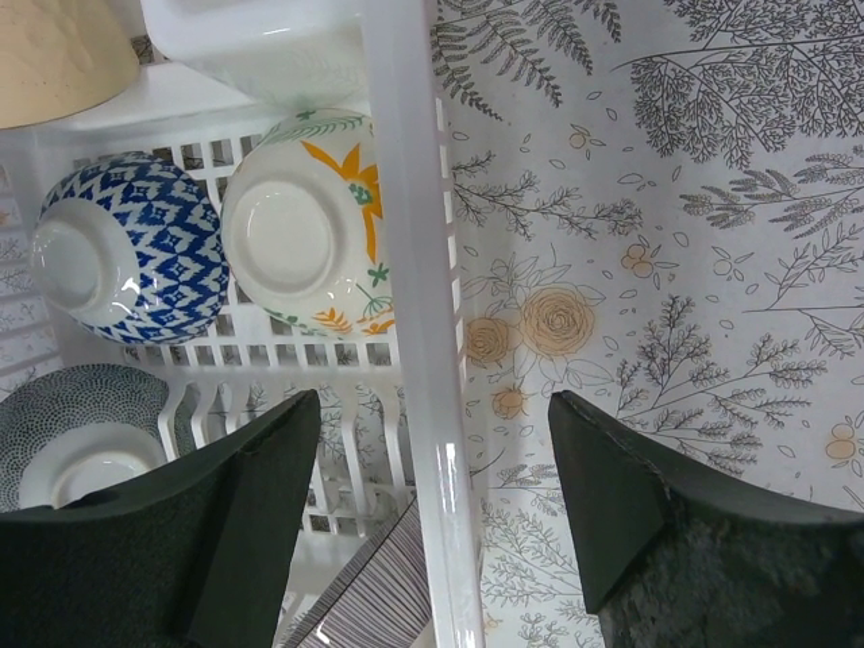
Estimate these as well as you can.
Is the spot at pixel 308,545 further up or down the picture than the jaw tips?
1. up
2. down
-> 2
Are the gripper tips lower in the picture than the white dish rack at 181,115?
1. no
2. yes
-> 2
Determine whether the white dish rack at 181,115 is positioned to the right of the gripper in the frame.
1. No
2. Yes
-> 1
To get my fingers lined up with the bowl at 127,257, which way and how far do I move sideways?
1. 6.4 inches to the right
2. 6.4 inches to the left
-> 2
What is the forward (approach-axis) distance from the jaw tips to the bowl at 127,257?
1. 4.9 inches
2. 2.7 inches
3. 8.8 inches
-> 1
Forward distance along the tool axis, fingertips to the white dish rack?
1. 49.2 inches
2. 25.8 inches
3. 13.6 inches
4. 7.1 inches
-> 4
